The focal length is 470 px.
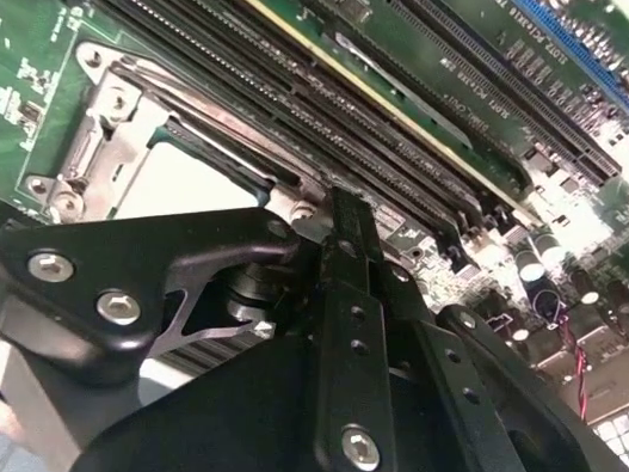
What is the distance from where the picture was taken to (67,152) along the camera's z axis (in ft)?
0.534

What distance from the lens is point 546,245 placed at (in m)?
0.168

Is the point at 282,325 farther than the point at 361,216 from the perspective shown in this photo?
No

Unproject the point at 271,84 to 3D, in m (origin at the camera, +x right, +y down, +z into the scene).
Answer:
(-0.013, -0.045, 0.142)

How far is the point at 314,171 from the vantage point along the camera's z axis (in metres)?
0.161

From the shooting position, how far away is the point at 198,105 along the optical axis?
0.148 meters

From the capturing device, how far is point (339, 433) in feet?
0.207

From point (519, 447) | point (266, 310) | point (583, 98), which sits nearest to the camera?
point (519, 447)

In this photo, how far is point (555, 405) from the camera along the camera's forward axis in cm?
9.6

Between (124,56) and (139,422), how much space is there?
0.117 m

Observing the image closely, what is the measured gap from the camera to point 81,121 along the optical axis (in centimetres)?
15.5

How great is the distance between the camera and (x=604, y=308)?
18.0cm

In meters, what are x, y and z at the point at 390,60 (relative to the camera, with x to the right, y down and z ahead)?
(0.022, -0.051, 0.138)

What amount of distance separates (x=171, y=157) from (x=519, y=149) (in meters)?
0.113

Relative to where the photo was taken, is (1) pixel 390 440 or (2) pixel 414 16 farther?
(2) pixel 414 16

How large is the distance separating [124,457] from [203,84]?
11.5cm

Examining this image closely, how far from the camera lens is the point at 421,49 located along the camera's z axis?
0.137 metres

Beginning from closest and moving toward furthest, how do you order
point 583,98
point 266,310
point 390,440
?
point 390,440 < point 266,310 < point 583,98

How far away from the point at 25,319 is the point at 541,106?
0.135m

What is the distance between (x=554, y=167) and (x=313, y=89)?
0.083m

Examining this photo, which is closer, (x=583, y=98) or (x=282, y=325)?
(x=282, y=325)

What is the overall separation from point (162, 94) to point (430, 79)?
0.082m

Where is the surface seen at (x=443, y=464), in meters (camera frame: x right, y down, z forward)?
(0.020, 0.035, 0.073)
